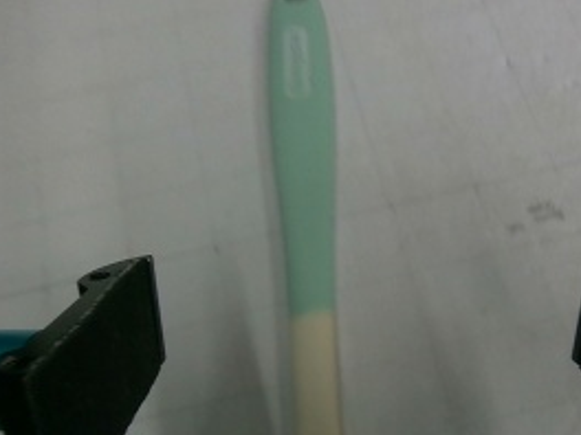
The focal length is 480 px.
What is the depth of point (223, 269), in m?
0.127
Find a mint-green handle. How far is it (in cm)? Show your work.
Location: (298, 45)
Edges: (274, 156), (334, 153)
Size in the image = √((334 − 274)² + (156 − 153)²) = 60 px
True size ≈ 1.7 cm
Distance from the camera = focal length × true size ÷ size in the image = 480 × 1.7 ÷ 60 = 13.6 cm
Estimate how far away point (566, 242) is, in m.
0.125
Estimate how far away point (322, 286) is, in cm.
12.4
